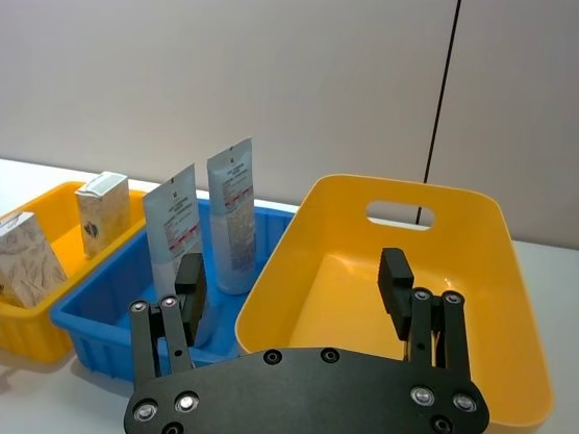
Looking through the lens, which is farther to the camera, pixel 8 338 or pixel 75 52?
pixel 75 52

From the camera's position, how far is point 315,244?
502 millimetres

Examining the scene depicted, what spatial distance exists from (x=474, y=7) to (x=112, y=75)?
1.723ft

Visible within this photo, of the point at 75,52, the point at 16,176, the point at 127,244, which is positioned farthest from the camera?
the point at 16,176

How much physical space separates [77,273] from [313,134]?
0.375m

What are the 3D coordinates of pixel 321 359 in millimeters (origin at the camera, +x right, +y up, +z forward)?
(9, -42, 122)

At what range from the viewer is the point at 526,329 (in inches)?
11.31

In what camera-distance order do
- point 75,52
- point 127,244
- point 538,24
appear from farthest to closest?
1. point 75,52
2. point 538,24
3. point 127,244

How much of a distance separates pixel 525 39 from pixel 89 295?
55.7 centimetres

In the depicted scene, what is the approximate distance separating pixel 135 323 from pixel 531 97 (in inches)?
21.56

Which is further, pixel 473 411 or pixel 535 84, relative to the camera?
pixel 535 84

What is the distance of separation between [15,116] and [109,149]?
19.8 centimetres

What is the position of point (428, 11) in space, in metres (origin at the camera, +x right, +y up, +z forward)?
(0.169, 0.249, 0.498)

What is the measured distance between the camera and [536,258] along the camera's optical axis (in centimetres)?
55.1

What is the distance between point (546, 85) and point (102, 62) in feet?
2.068

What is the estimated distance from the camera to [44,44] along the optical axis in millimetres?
646

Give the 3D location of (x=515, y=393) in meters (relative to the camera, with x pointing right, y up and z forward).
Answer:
(0.155, -0.121, 0.282)

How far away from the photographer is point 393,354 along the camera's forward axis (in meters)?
0.412

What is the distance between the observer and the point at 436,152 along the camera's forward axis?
579 mm

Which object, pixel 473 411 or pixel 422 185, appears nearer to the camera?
pixel 473 411

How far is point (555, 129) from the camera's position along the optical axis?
0.527 meters

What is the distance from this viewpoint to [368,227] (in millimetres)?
525

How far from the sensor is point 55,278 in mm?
429
